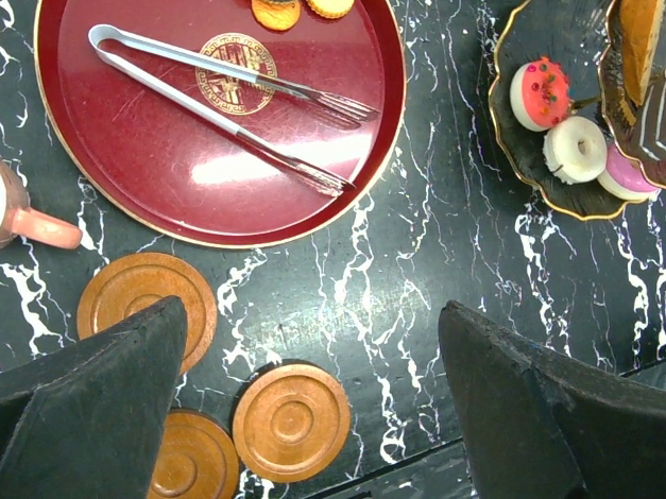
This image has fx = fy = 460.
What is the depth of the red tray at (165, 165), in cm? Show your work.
Physical size ≈ 28.9 cm
Opposite edges: (50, 118), (400, 118)
Size in pixels = 400 − 50 = 350 px
Distance = focal length × physical size ÷ size in pixels = 460 × 28.9 ÷ 350 = 38.0 cm
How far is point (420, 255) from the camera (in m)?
0.459
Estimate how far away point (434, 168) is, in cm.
46.0
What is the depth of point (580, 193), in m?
0.483
